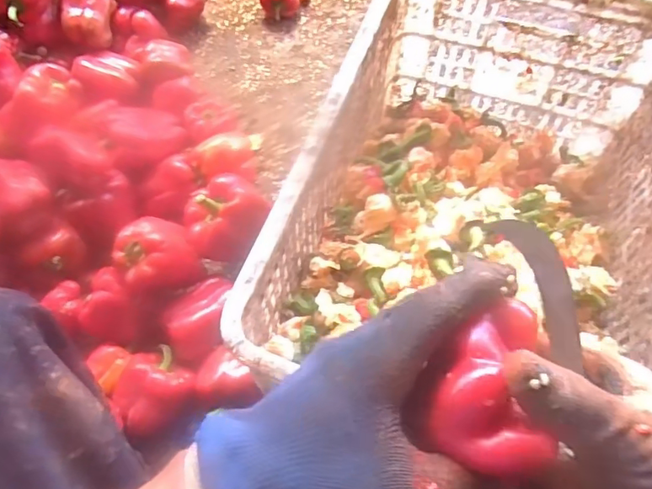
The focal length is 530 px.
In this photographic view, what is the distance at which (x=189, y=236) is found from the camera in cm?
65.1

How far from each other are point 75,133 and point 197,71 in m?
0.294

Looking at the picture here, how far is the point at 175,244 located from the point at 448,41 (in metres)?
0.446

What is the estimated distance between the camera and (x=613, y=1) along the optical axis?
58.7 centimetres

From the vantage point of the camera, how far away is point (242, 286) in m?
0.423

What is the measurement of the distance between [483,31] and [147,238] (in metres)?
0.493

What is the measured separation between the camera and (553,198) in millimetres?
658

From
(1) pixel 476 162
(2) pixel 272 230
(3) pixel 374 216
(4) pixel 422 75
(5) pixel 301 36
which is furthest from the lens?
(5) pixel 301 36

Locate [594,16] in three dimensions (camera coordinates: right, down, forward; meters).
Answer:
(0.303, -0.260, 0.611)

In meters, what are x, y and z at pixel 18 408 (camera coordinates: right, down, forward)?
(-0.165, 0.087, 0.277)

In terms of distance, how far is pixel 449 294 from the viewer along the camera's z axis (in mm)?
270

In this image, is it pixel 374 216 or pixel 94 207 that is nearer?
pixel 374 216

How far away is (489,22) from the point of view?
0.659m

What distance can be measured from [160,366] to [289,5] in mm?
684

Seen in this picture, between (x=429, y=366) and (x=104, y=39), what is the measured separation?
0.835 metres

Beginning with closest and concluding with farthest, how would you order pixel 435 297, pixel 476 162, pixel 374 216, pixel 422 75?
pixel 435 297 → pixel 374 216 → pixel 476 162 → pixel 422 75

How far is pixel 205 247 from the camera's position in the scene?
0.661 meters

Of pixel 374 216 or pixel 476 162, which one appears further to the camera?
pixel 476 162

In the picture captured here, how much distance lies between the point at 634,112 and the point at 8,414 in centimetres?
74.0

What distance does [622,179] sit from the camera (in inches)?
26.94

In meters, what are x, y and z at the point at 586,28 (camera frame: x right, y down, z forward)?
(0.302, -0.253, 0.627)

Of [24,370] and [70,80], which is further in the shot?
[70,80]

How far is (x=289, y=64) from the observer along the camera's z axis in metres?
0.932
